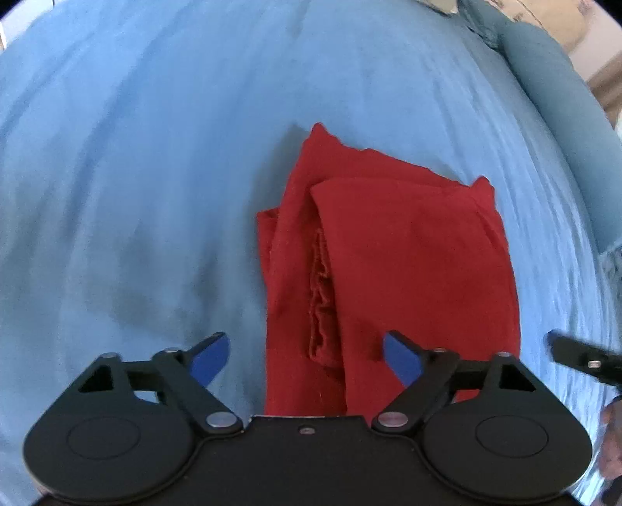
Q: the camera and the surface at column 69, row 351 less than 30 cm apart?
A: yes
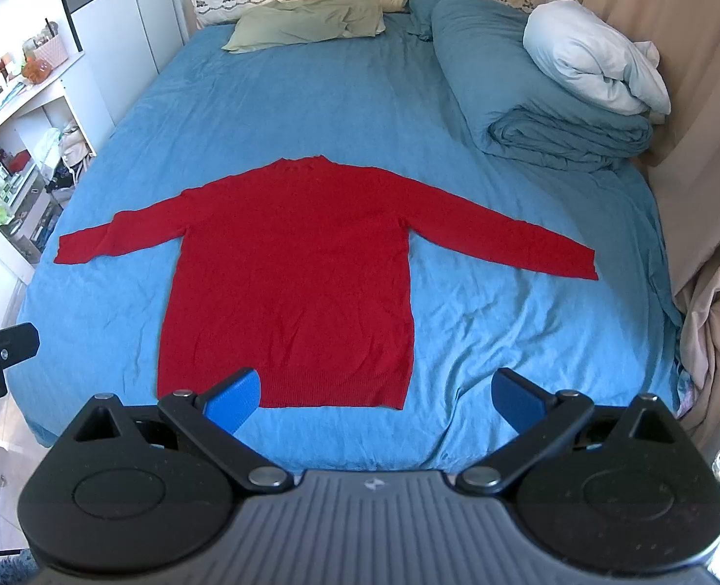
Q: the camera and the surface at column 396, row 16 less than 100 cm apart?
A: no
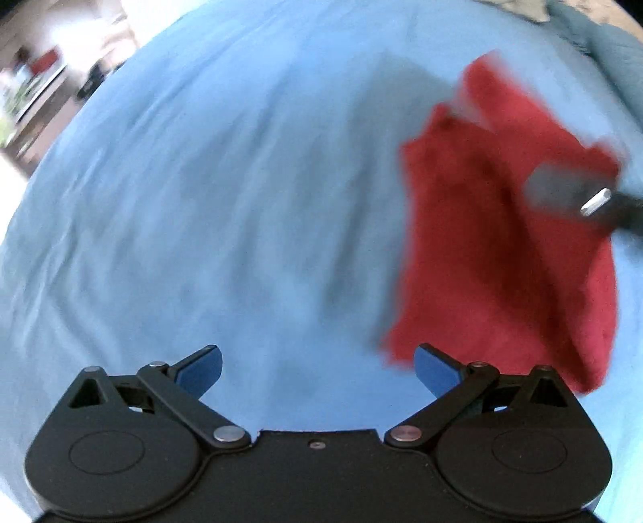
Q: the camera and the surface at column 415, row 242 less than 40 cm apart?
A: yes
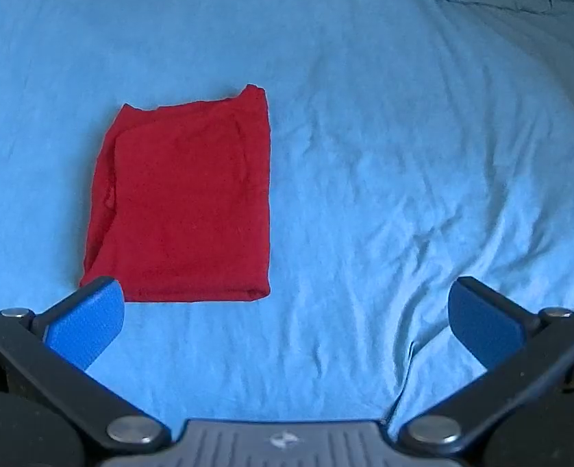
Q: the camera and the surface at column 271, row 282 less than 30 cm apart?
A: no
